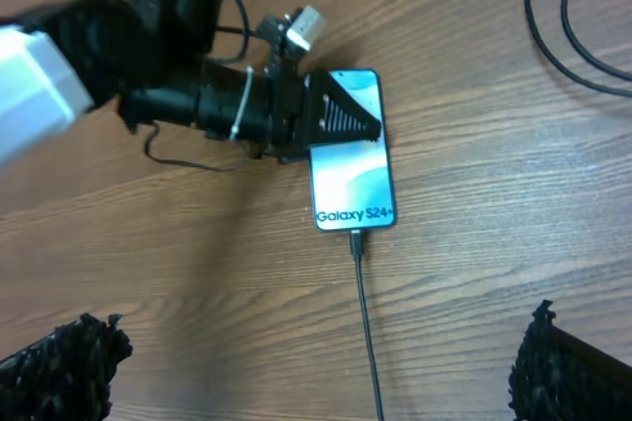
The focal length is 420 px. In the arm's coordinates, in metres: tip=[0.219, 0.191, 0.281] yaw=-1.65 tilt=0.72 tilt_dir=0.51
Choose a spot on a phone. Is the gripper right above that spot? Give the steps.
Phone: at (352, 177)
Where the gripper would land: (470, 276)
Error right in the picture: about -0.101 m
Error up in the picture: about 0.090 m
Picture right, in the arm's axes = (cos(yaw), sin(yaw)) = (cos(-1.65), sin(-1.65)) = (-0.079, -0.997)
Picture up, in the arm's axes = (-sin(yaw), cos(yaw)) = (0.997, -0.079)
Move = error right * picture right + error up * picture up = -0.101 * (-0.079, -0.997) + 0.090 * (0.997, -0.079) = (0.098, 0.094) m
Goal = tip + move = (0.219, 0.191) + (0.098, 0.094) = (0.317, 0.285) m
Length of the move = sqrt(0.098^2 + 0.094^2) = 0.136 m
Lined up (within 0.02 m)? 0.136 >= 0.02, so no
